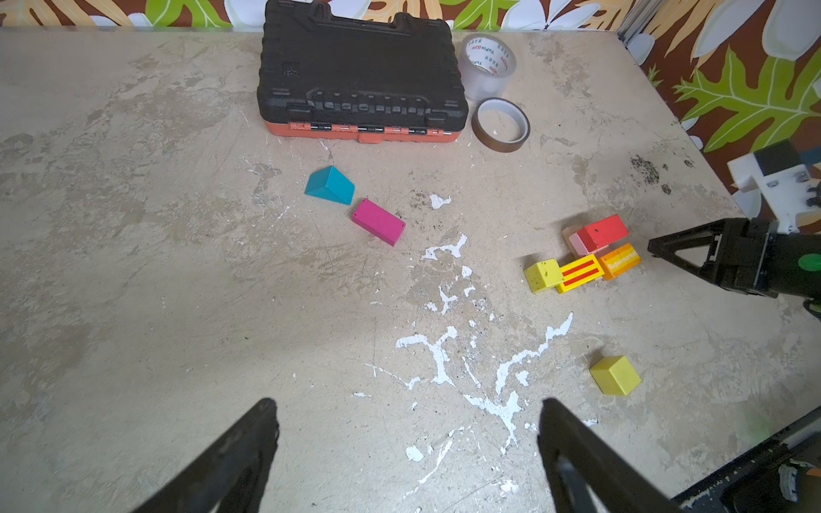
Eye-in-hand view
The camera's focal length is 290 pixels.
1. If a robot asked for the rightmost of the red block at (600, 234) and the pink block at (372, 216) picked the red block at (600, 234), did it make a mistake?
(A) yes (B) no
B
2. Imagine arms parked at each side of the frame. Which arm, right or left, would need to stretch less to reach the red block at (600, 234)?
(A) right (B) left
A
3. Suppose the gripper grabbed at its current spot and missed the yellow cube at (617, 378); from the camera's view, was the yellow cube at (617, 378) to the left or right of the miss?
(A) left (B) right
B
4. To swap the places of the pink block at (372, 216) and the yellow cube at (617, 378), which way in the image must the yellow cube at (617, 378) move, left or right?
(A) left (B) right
A
